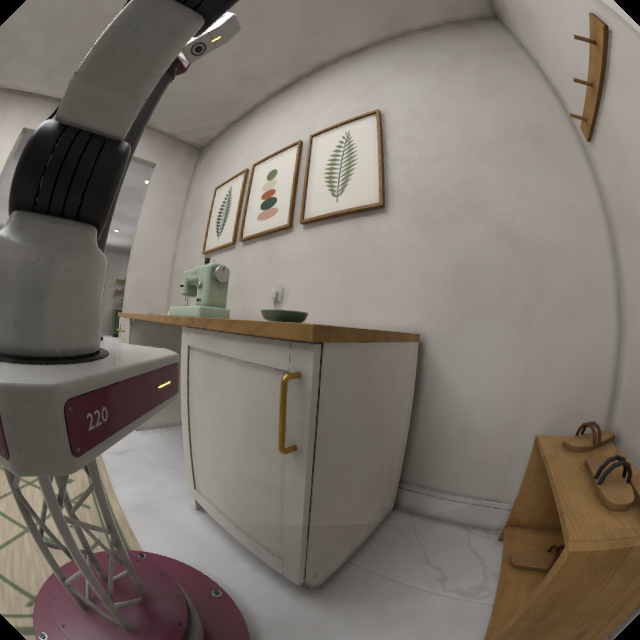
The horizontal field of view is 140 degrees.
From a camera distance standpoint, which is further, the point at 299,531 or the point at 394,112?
the point at 394,112

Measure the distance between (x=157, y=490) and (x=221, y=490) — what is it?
0.518m

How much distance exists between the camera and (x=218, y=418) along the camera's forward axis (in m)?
0.615

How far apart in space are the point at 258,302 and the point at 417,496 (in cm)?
130.2

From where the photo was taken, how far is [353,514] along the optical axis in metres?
0.592

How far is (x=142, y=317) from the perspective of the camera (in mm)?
1056

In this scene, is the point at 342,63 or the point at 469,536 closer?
the point at 469,536

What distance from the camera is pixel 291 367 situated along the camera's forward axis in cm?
46.0

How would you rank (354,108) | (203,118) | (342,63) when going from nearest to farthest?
(354,108) < (342,63) < (203,118)

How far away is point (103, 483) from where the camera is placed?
696mm

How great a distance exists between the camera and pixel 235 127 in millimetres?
2050

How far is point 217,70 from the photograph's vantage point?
1.365 meters

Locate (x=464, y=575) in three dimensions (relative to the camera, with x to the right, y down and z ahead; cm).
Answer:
(45.4, 80.2, 44.4)

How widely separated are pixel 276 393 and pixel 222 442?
10.72 inches

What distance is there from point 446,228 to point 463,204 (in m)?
0.127

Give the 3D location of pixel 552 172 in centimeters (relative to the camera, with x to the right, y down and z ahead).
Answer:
(89.3, -56.7, 60.4)

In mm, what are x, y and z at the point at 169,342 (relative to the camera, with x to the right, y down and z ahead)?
(-986, 147, 1516)

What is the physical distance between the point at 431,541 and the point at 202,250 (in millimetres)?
2440

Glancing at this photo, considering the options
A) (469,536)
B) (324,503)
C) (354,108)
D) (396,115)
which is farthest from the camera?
(354,108)

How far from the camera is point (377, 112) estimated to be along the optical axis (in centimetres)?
105.9

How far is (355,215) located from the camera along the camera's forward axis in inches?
45.16

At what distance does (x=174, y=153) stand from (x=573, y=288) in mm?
3513

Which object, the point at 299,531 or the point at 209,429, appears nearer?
the point at 299,531
